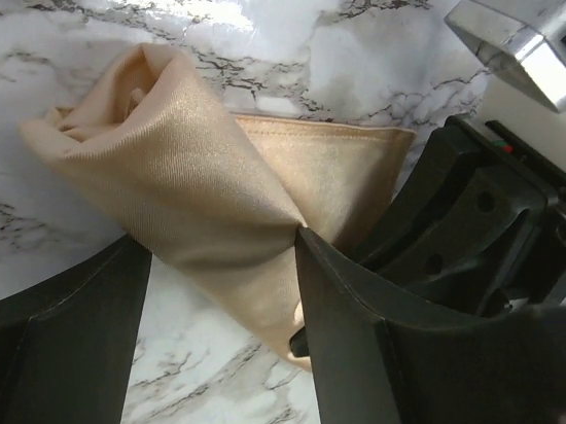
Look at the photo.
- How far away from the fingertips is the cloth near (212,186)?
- The cloth near (212,186) is 1.3in away.
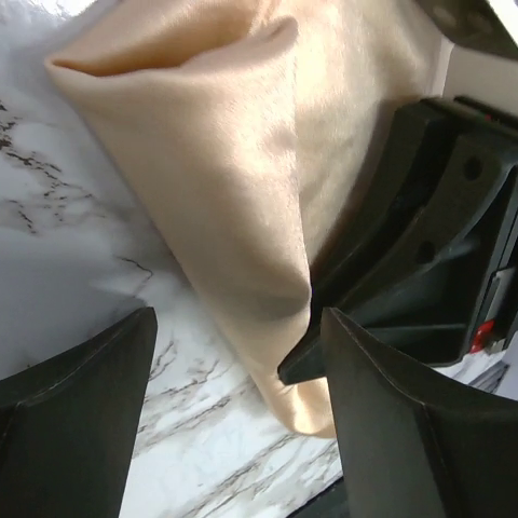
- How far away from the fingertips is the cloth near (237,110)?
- The cloth near (237,110) is 2.9in away.
